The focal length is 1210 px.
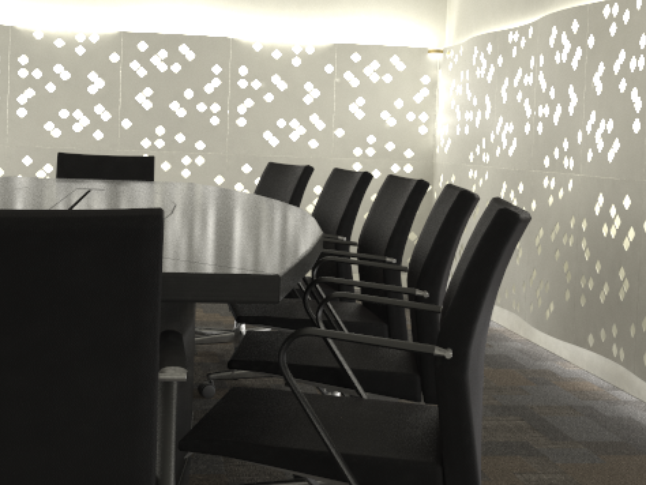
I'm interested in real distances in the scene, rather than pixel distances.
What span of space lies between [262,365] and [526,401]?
5.85ft

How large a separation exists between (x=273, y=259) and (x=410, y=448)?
0.36 metres

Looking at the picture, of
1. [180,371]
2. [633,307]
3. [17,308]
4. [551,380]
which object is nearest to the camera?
[17,308]

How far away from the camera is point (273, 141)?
22.7 feet

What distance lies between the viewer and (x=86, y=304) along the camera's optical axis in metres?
1.43

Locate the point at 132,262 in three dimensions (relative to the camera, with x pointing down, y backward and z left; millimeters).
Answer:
(23, -1424, 222)

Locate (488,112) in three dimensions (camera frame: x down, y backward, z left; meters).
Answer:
(-0.64, -5.86, -0.81)

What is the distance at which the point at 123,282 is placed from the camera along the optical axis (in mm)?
1432

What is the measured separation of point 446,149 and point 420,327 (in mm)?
4541

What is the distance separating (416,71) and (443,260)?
178 inches

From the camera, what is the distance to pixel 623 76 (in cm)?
419

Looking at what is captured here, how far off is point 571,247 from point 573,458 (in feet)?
4.85

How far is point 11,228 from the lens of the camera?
4.46 feet

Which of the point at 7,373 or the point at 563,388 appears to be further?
the point at 563,388

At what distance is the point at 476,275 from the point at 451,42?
17.3ft

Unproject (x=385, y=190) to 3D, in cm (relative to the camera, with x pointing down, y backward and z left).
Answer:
(-15, -353, -18)

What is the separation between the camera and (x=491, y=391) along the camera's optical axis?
4.21 m

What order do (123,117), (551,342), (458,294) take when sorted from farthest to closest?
(123,117), (551,342), (458,294)

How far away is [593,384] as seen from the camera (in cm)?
440

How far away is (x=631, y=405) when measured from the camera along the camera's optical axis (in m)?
4.07

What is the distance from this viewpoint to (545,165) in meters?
5.04

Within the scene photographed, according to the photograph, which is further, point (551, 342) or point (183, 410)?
point (551, 342)

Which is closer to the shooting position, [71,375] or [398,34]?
[71,375]
